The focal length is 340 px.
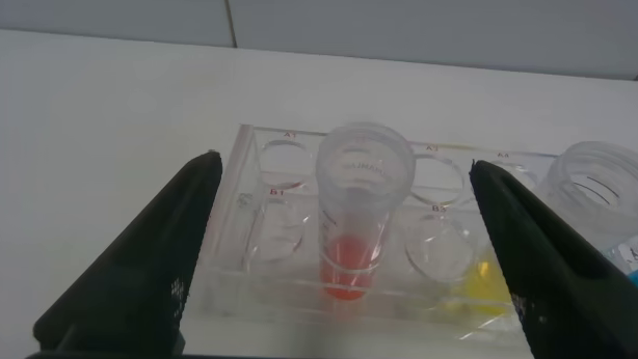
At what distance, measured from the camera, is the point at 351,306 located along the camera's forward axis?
0.191 m

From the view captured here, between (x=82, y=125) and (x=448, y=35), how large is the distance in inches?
12.92

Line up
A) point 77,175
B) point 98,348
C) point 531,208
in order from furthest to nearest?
point 77,175, point 531,208, point 98,348

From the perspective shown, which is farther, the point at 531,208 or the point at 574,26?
the point at 574,26

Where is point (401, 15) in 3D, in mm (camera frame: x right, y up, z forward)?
(74, 147, 301)

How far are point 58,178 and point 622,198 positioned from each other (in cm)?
31.4

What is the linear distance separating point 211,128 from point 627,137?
1.129 ft

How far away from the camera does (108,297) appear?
6.8 cm

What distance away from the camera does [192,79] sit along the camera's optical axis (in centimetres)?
31.1

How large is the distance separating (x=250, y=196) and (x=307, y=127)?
0.078 m

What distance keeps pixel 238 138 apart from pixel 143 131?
0.080 metres

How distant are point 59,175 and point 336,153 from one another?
0.238 metres

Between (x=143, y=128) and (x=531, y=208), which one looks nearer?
(x=531, y=208)

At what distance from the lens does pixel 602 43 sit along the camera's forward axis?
0.304 meters

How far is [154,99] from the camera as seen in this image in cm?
29.4

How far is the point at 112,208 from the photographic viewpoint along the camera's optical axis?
22.9cm

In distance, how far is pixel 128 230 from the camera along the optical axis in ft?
0.273

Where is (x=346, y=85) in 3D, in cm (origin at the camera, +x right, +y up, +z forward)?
(2.5, 8.6, 31.0)

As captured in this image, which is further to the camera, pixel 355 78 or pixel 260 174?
pixel 355 78

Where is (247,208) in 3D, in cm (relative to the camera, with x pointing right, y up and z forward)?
(-4.8, -1.9, 22.9)

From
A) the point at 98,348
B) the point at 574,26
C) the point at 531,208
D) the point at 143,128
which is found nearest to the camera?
the point at 98,348

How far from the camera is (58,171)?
24.6cm

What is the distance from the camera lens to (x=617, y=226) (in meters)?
0.099
